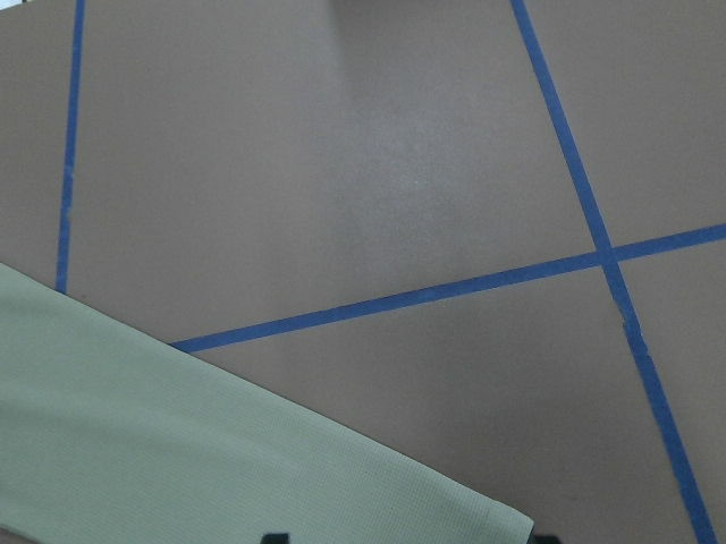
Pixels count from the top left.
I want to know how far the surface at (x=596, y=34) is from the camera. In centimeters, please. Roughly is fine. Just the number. 40
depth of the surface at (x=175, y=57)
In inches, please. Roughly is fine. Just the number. 19
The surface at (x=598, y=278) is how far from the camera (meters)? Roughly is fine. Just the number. 0.34
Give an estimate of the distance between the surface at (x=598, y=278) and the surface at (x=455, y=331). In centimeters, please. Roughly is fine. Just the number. 10
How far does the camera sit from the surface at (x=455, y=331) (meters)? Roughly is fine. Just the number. 0.35
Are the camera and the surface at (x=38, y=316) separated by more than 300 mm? Yep
